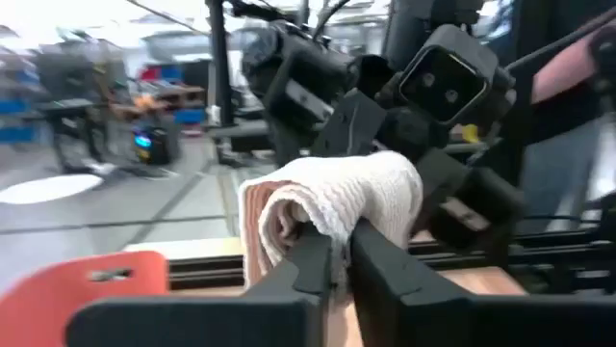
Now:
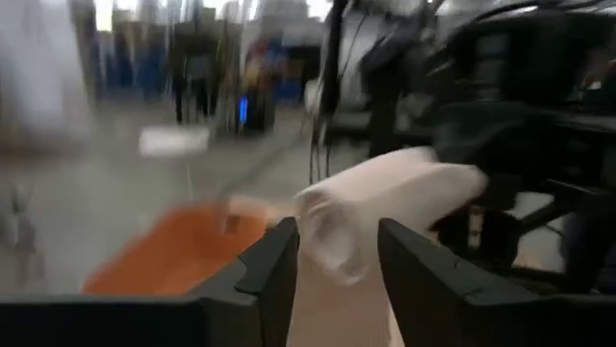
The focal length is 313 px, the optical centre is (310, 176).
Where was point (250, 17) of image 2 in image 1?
[132, 41]
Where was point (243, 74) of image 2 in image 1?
[137, 104]
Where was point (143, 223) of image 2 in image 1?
hidden
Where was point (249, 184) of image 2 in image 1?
[161, 222]
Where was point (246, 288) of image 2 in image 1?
on the gripper
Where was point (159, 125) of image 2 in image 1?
[35, 174]
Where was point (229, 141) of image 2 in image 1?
[131, 178]
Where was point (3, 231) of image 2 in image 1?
out of view
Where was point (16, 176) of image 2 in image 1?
out of view
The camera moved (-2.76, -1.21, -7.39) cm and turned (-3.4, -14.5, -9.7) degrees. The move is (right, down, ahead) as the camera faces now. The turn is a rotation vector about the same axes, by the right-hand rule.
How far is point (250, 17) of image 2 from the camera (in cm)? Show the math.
In image 1: (132, 41)
Lens distortion: small
Corrected for the turn = (132, 41) rotated by (3.4, 14.5, 9.7) degrees = (246, 12)
Shift in y = 12 − 17 = -5 px, too small to triangulate
Depth by eye ≈ 379.6 cm
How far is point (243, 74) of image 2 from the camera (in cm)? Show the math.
In image 1: (137, 104)
Lens distortion: small
Corrected for the turn = (137, 104) rotated by (3.4, 14.5, 9.7) degrees = (242, 72)
Shift in y = 72 − 74 = -2 px, too small to triangulate
Depth by eye ≈ 399.7 cm
